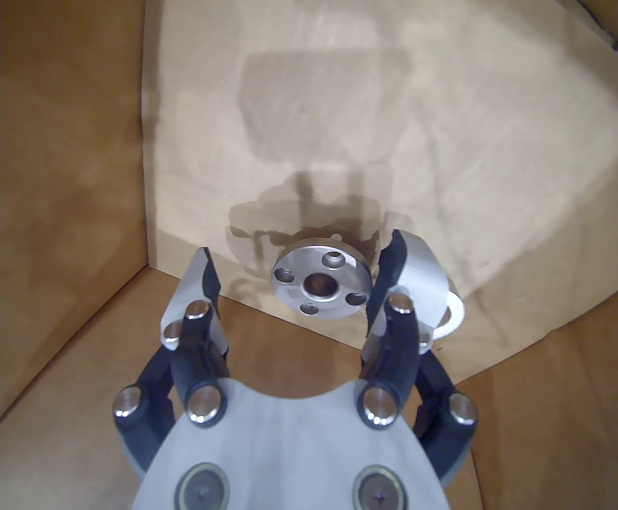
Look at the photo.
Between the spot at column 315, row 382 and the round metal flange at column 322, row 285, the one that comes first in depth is the round metal flange at column 322, row 285.
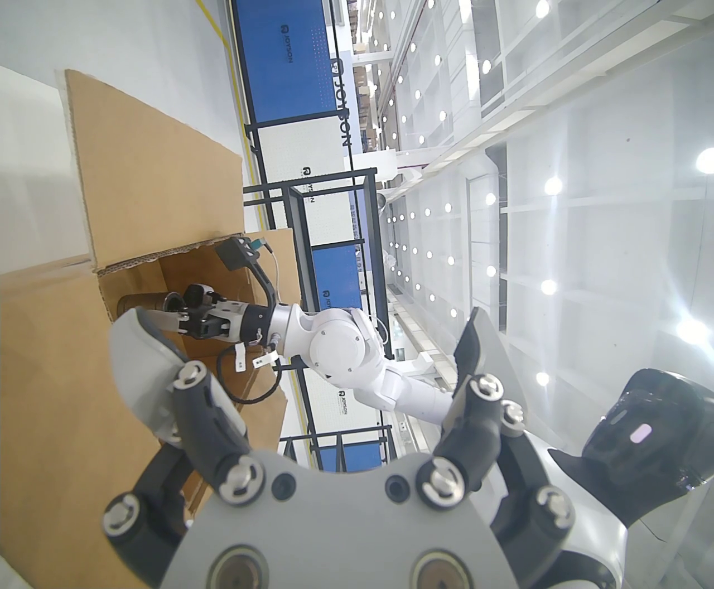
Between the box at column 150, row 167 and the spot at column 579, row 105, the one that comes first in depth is the box at column 150, row 167.
